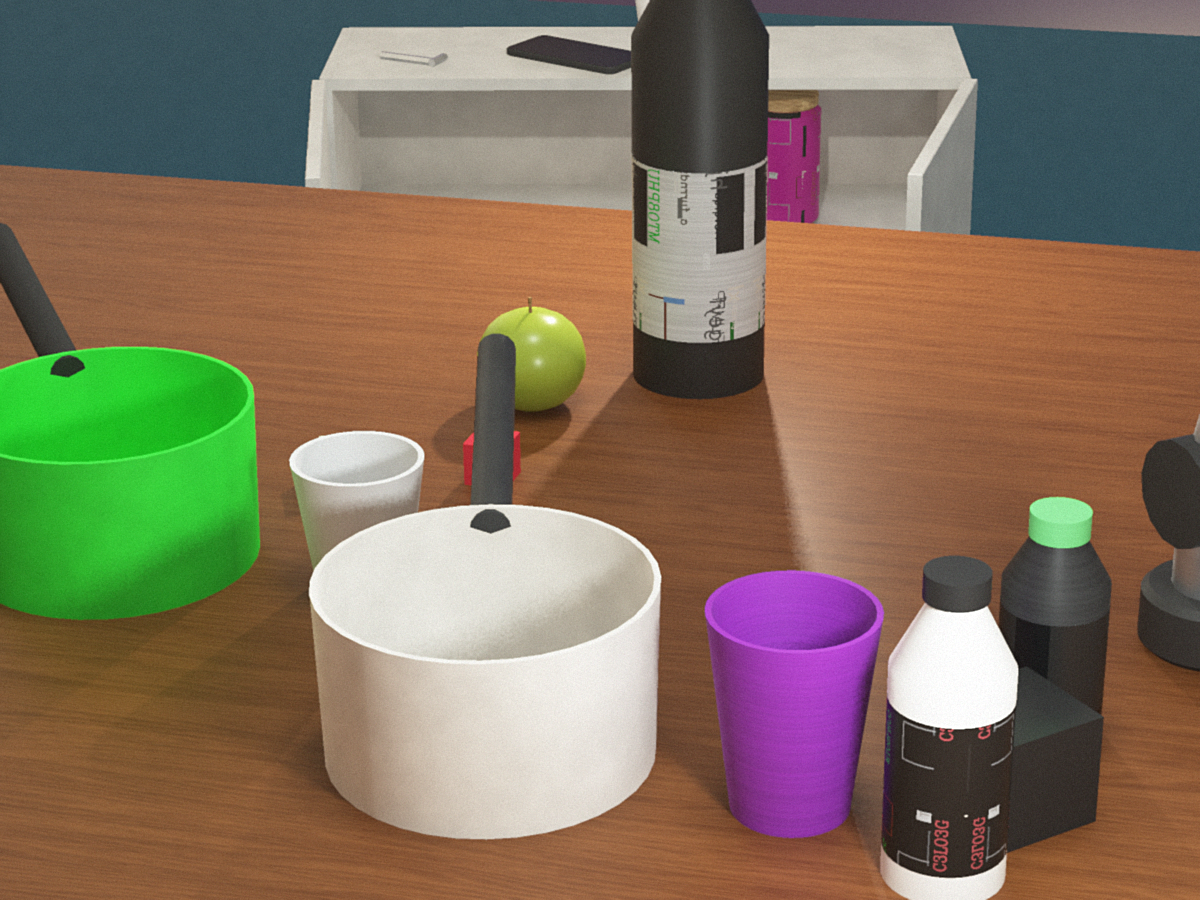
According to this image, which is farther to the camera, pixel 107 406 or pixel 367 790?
pixel 107 406

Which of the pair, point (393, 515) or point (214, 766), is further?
point (393, 515)

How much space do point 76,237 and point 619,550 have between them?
33.37 inches

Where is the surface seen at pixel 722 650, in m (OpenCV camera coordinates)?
(0.056, 0.092, 1.182)

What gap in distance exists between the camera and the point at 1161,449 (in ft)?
4.391

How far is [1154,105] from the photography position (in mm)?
5237

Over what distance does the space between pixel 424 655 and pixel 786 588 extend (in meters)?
0.218

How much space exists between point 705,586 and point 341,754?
28.9cm

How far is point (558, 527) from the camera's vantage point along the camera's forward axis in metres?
1.323

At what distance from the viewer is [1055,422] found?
1657 mm

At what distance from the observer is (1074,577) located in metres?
1.246

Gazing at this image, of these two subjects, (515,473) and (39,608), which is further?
(515,473)

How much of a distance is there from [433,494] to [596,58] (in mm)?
1290

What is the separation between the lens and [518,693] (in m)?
1.184

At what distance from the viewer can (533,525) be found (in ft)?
4.356

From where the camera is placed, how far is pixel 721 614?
1.217m

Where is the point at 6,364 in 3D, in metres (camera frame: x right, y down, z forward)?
(-0.406, -0.058, 1.767)
